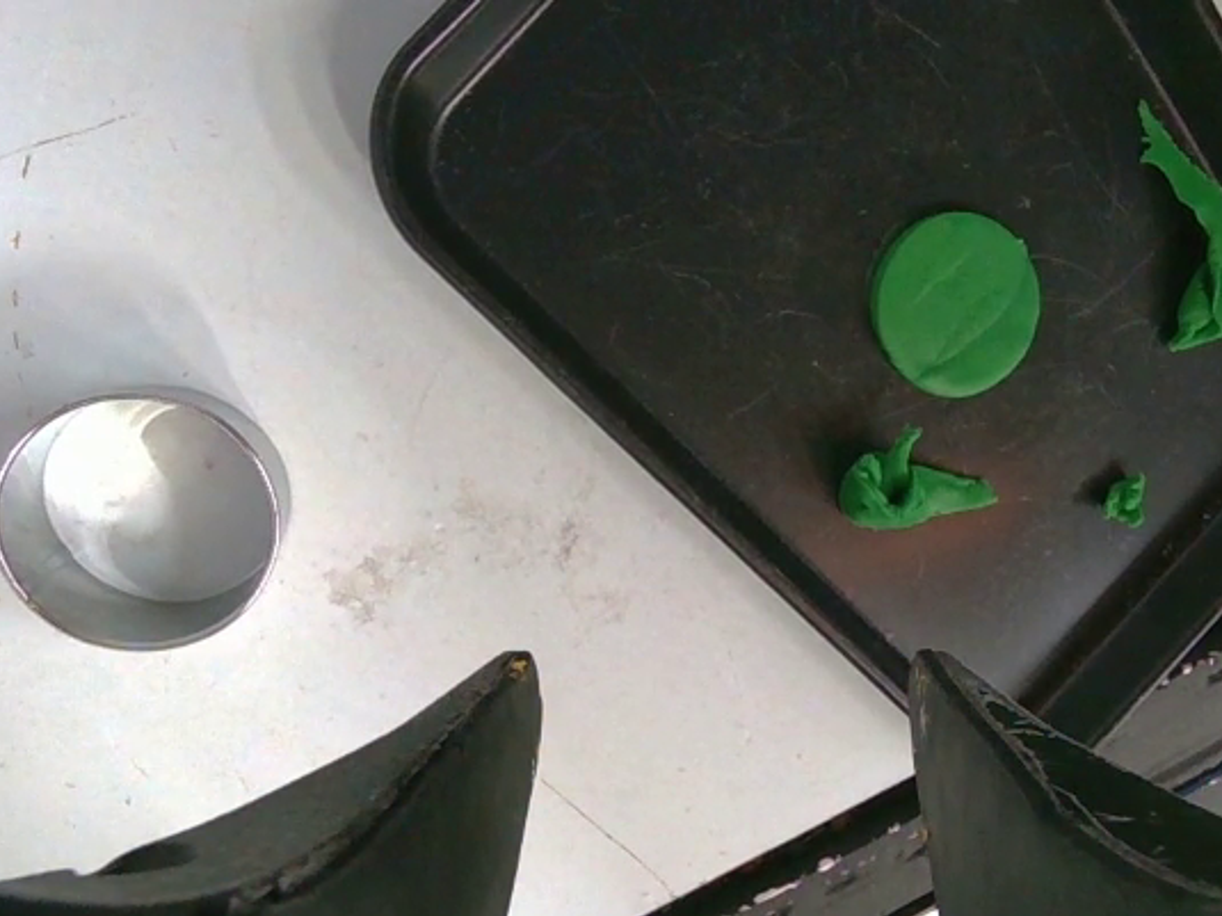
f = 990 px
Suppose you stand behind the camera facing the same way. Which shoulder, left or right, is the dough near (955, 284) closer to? right
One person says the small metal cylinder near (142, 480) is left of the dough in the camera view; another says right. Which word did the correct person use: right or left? left
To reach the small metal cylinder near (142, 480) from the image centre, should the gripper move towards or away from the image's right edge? away from
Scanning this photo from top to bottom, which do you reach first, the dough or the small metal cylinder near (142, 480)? the dough
